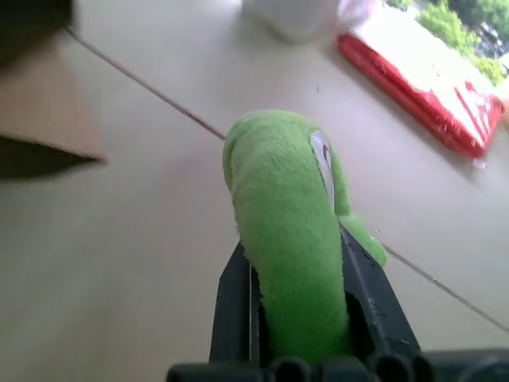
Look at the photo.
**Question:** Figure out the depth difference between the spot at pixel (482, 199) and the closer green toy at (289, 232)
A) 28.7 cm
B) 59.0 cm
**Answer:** A) 28.7 cm

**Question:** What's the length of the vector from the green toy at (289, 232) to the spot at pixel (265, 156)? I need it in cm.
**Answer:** 1.9 cm

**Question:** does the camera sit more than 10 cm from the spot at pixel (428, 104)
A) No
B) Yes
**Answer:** B) Yes

